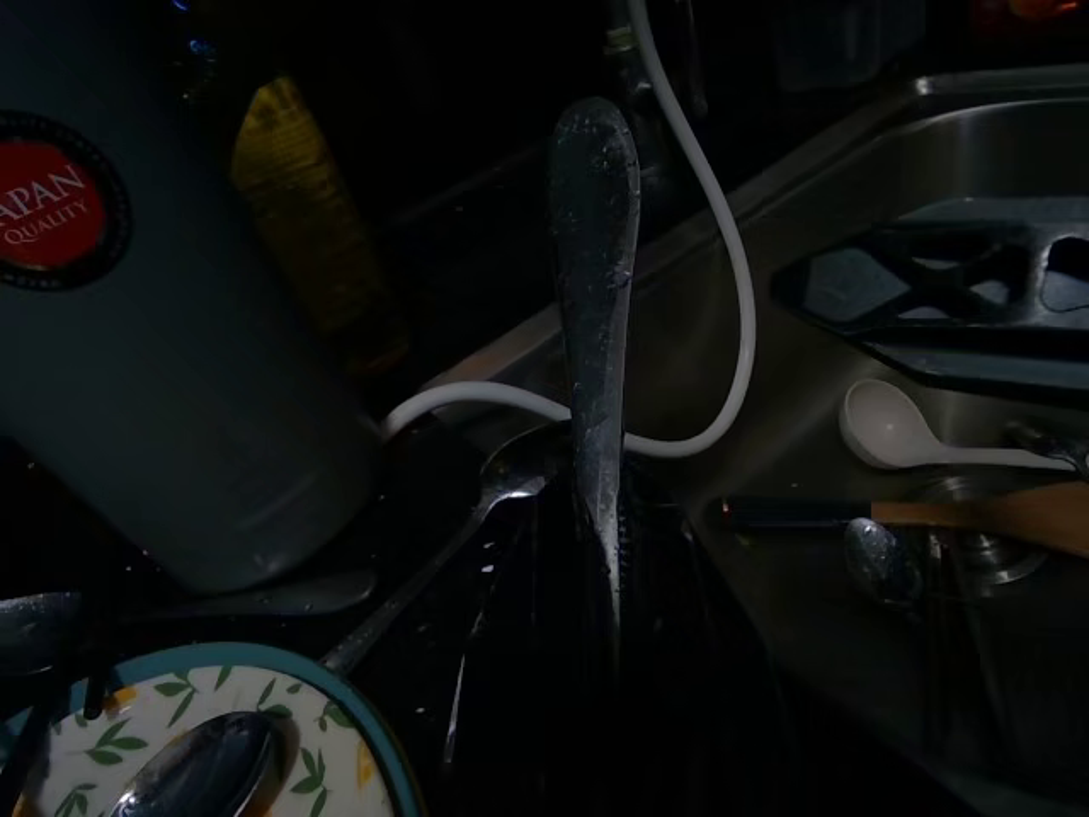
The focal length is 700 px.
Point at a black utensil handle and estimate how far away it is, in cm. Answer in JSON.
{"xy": [746, 511], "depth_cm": 52.3}
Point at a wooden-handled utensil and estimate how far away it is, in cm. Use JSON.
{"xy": [1049, 518], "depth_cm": 44.4}
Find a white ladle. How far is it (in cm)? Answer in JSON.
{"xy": [887, 433], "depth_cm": 55.0}
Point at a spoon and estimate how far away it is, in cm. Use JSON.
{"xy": [213, 770], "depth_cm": 18.1}
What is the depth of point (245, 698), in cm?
20.2
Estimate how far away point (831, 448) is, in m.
0.563
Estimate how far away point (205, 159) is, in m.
0.230
